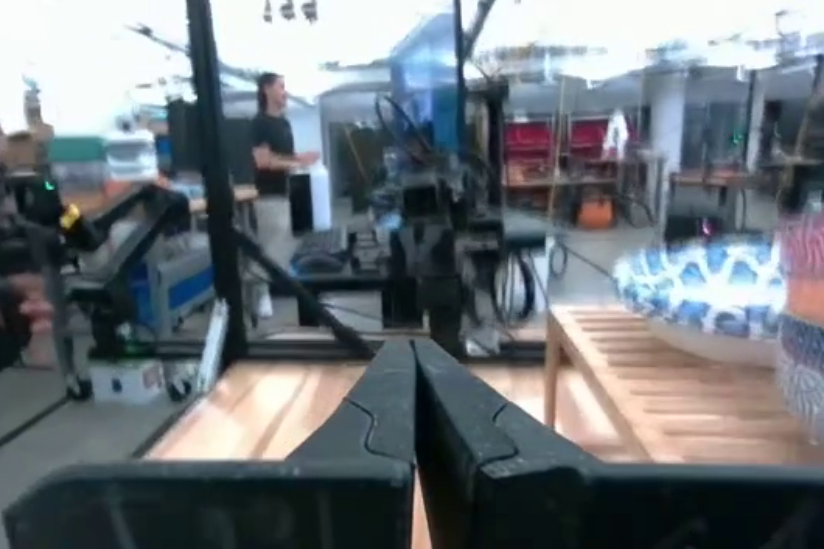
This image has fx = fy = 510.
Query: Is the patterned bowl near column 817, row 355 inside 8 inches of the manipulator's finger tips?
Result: no
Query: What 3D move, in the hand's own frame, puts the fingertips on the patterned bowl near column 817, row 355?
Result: right 8.5 inches; down 2.8 inches; forward 4.9 inches
